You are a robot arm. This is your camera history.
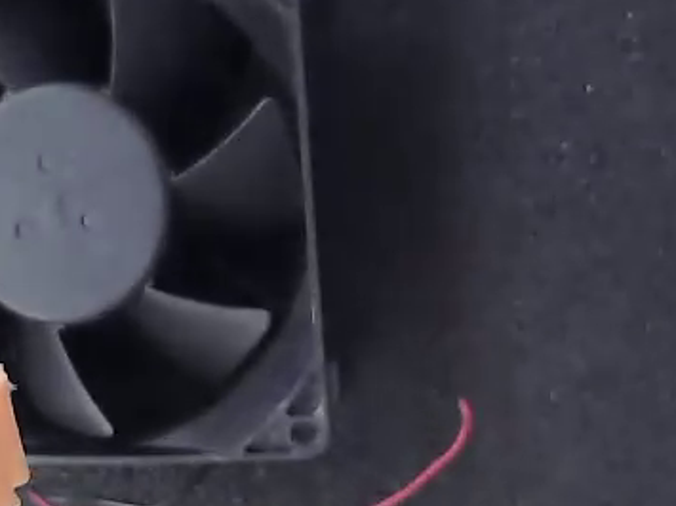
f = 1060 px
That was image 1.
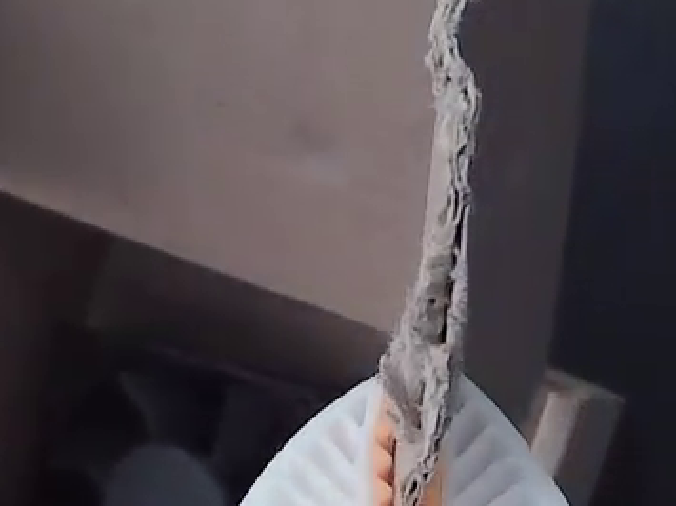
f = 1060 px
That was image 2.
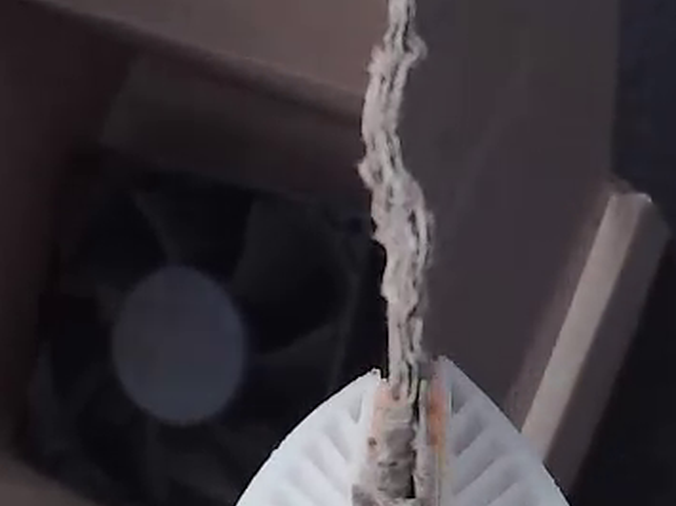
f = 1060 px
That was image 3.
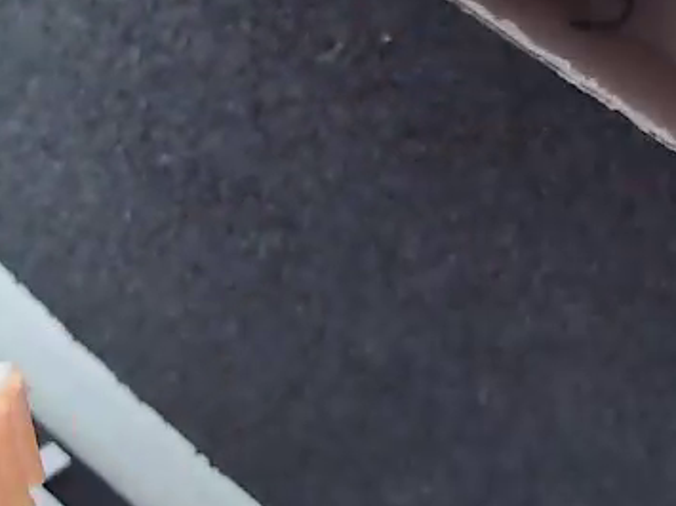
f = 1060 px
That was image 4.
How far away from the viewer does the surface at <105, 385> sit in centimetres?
Roughly 31.4 cm

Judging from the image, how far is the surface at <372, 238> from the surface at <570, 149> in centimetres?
Roughly 5.5 cm

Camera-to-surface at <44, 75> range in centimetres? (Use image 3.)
Roughly 27.6 cm

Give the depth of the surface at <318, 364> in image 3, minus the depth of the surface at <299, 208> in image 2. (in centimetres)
5.6 cm

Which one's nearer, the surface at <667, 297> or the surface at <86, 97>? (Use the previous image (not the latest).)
The surface at <667, 297>

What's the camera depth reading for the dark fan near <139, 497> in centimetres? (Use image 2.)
Roughly 28.5 cm

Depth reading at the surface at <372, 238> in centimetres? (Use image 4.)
Roughly 26.3 cm

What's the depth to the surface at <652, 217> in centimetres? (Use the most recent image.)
Roughly 23.5 cm

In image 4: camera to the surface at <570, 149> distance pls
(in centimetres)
Roughly 23.8 cm

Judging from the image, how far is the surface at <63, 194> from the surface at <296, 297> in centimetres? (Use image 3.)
Roughly 8.4 cm

